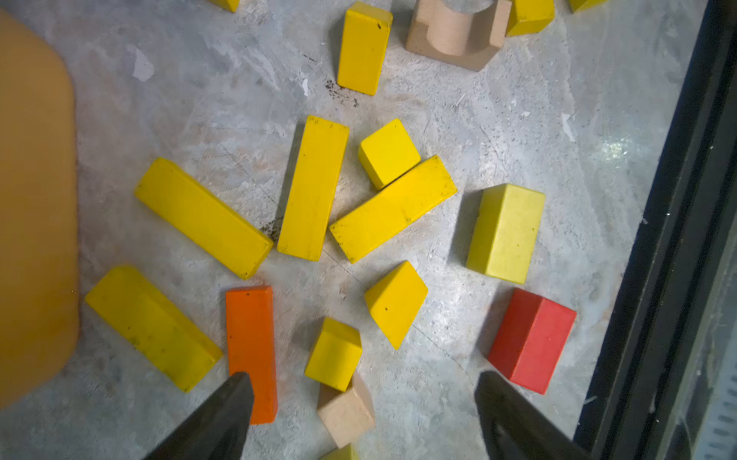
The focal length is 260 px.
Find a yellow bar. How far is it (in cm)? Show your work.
Position in the image: (170, 192)
Endpoints: (146, 173), (260, 263)
Size in pixels = sqrt((260 - 146)^2 + (263 - 173)^2) = 145 px
Actual size: about 9.2 cm
Distance from the camera = focal length * actual size / size in pixels = 260 * 9.2 / 145 = 16.5 cm
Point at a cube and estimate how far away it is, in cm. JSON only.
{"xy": [536, 326], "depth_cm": 17.5}
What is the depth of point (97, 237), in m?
0.181
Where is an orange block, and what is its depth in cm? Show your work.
Position in the image: (249, 304)
Endpoints: (248, 287), (255, 424)
Size in pixels = sqrt((255 - 248)^2 + (424 - 287)^2) = 137 px
Actual size: about 9.0 cm
Distance from the camera = focal length * actual size / size in pixels = 260 * 9.0 / 137 = 17.1 cm
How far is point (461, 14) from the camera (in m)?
0.182
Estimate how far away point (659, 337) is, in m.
0.212
